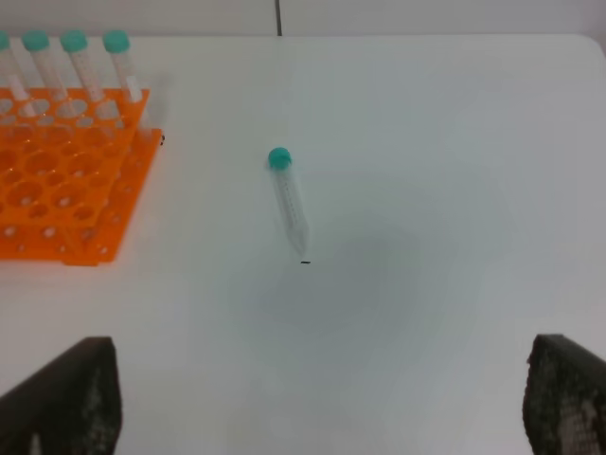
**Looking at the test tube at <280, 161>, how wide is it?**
Around 0.8 inches.

